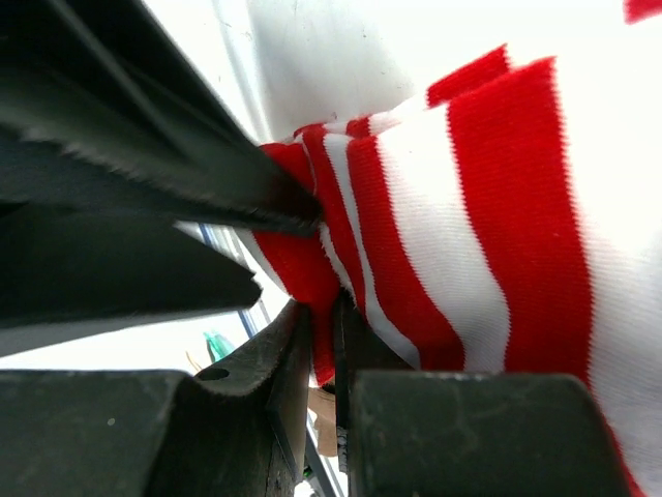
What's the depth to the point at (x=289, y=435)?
roughly 7.6 cm

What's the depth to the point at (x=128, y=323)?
roughly 10.5 cm

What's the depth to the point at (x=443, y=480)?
roughly 2.9 cm

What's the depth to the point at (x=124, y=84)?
roughly 8.2 cm

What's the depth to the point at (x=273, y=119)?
roughly 14.0 cm

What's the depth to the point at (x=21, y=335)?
roughly 9.0 cm

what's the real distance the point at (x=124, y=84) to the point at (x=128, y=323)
roughly 5.8 cm

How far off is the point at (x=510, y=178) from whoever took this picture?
roughly 6.5 cm

